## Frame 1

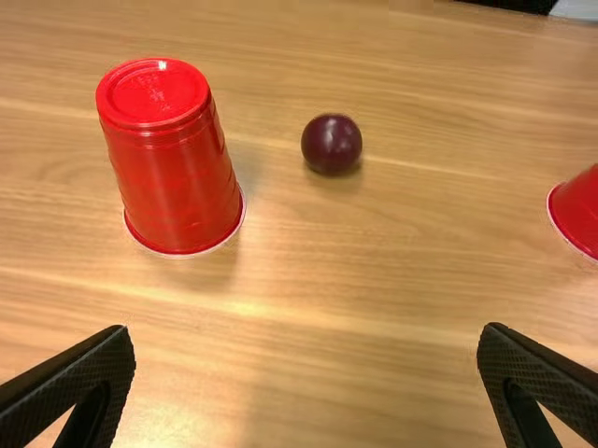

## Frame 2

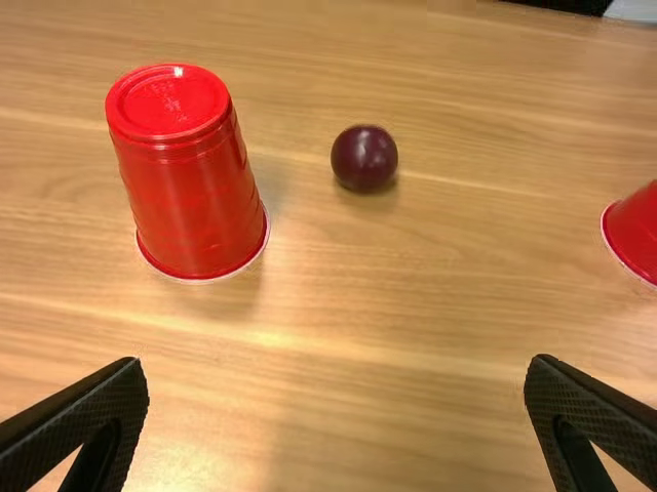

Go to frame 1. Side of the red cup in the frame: left.
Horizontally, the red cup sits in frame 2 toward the left.
